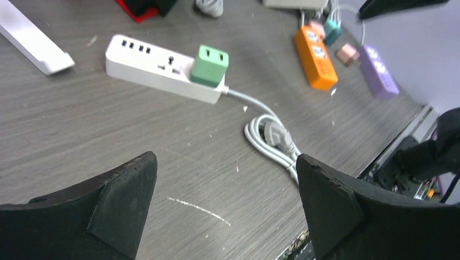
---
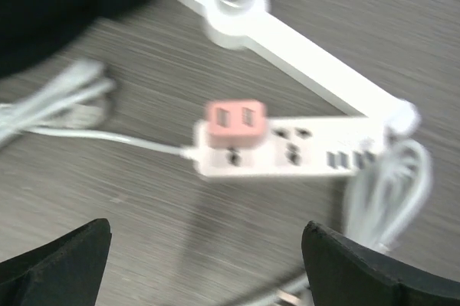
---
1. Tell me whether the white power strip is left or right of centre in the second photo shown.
Right.
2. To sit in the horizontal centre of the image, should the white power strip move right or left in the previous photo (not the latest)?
Right.
